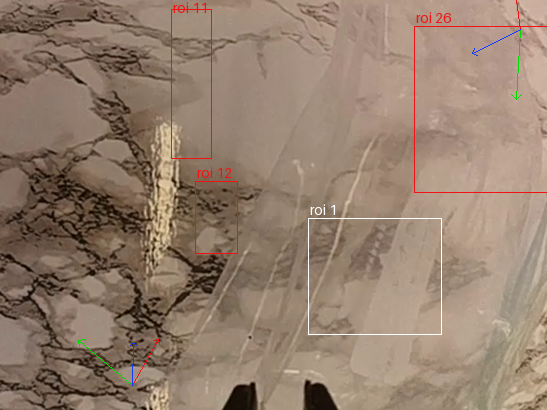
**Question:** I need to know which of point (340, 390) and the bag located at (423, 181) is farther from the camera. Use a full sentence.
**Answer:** Depth comparison of point (340, 390) and the bag located at (423, 181): the farther is the bag located at (423, 181).

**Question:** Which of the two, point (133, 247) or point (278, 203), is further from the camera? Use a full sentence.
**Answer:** For point (133, 247) versus point (278, 203), the deeper object is point (278, 203).

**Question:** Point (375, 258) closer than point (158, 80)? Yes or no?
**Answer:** no

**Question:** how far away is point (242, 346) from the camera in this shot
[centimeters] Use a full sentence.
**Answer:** The range from the camera to point (242, 346) is 20.4 cm.

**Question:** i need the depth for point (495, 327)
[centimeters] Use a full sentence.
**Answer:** The distance between the camera and point (495, 327) comes out to 27.5 cm.

